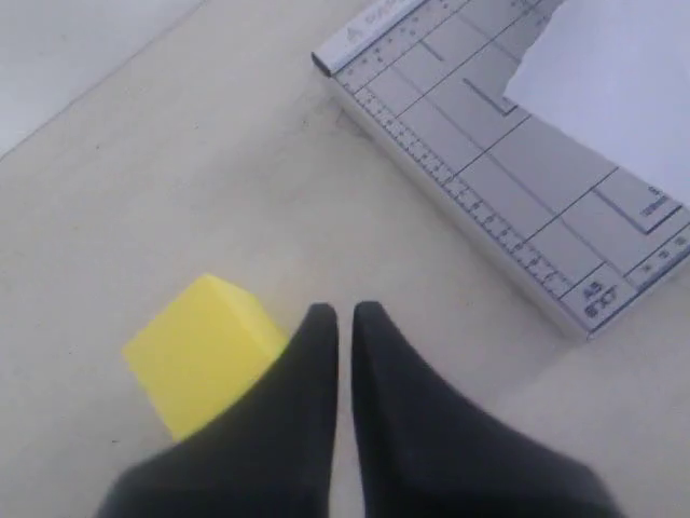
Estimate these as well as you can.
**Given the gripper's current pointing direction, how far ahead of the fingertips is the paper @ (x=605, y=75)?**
18.3 cm.

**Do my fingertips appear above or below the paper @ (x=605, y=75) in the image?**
Below.

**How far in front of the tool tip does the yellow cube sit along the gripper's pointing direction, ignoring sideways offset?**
12.1 cm.

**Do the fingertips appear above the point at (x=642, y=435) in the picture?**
Yes.

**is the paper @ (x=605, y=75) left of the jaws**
No.

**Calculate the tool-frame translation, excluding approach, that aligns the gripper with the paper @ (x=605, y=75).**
Right: 14.4 cm, up: 5.2 cm.

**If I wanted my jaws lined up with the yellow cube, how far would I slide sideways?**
Left: 6.0 cm.

